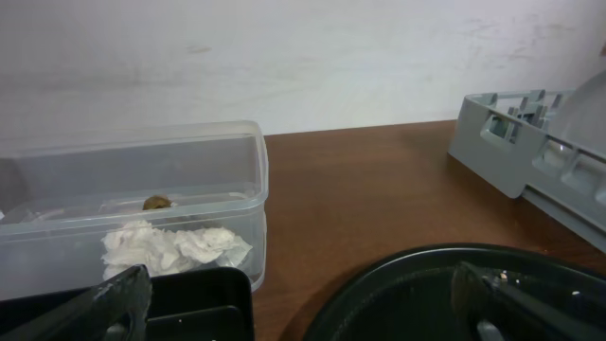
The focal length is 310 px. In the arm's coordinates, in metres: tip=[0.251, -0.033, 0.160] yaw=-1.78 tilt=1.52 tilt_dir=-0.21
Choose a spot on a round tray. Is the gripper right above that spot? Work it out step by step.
Round tray: pixel (427, 294)
Going straight down, the gripper lands: below the image
Gap right in the image: about 0.117 m
Gap up in the image: about 0.129 m
Image right, in the arm's axes = (cos(yaw), sin(yaw)) = (cos(-1.78), sin(-1.78)) = (-0.208, -0.978)
Image up, in the arm's axes = (-sin(yaw), cos(yaw)) = (0.978, -0.208)
Move = gap right * image right + gap up * image up = 0.117 * (-0.208, -0.978) + 0.129 * (0.978, -0.208) = (0.102, -0.141) m
Target = tip + move = (0.251, -0.033) + (0.102, -0.141) = (0.353, -0.174) m
Length of the move = sqrt(0.102^2 + (-0.141)^2) = 0.174 m
Lined up (within 0.02 m)? 0.174 >= 0.02, so no
